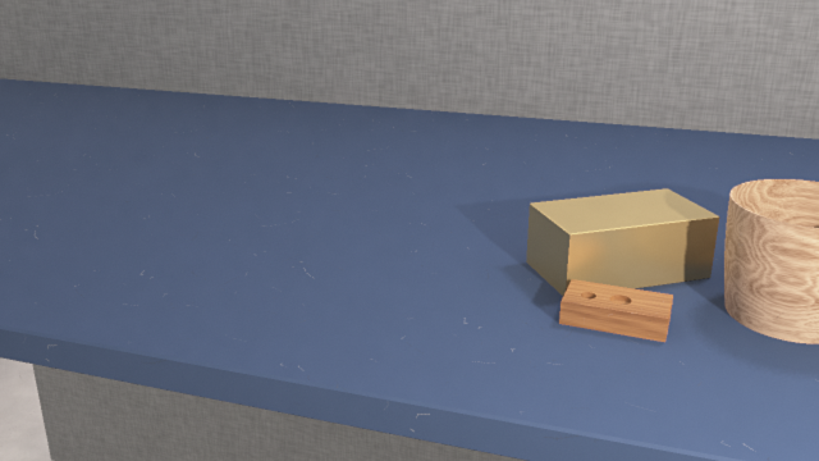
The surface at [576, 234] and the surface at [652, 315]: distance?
approximately 0.091 meters
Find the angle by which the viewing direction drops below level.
approximately 22°
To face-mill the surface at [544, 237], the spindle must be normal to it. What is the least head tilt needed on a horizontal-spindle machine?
approximately 0°
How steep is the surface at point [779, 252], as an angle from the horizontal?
approximately 87°
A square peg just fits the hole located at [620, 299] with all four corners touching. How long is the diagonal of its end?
approximately 0.017 meters
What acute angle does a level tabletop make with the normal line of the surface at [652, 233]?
approximately 0°
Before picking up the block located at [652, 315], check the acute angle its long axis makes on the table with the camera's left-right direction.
approximately 21°
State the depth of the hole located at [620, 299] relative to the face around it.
approximately 0.004 meters
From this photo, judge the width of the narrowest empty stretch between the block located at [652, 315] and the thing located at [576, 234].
approximately 0.004 meters
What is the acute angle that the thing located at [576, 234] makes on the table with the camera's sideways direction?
approximately 17°
